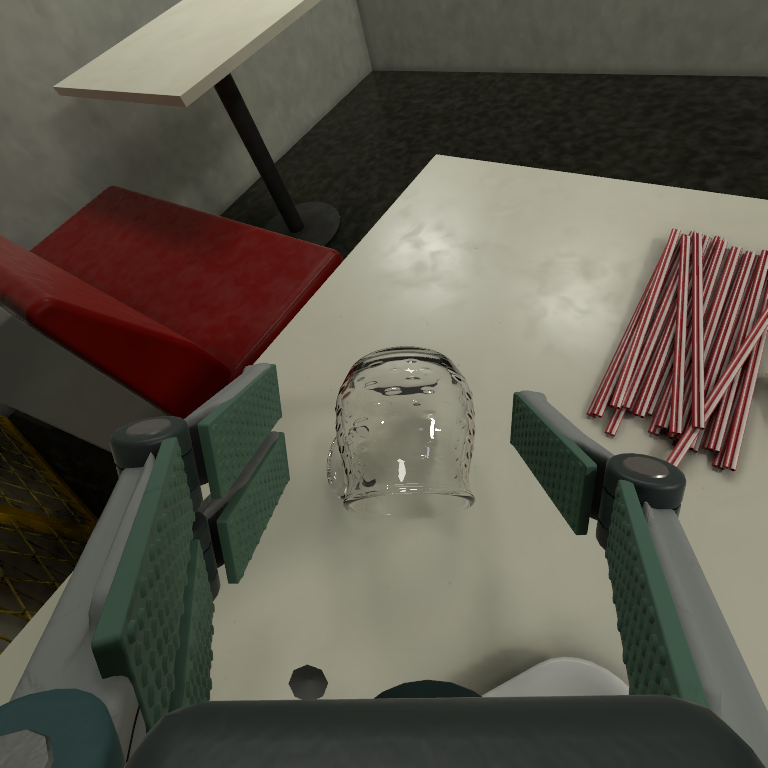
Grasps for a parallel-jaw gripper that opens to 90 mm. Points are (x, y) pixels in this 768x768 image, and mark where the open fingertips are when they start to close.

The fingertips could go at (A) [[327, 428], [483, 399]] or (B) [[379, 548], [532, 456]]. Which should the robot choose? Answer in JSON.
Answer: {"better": "A", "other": "slips"}

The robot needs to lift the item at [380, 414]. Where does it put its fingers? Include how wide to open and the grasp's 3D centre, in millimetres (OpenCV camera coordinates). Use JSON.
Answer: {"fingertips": [[325, 440], [487, 422]], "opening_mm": 90, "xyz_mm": [11, 26, 218]}

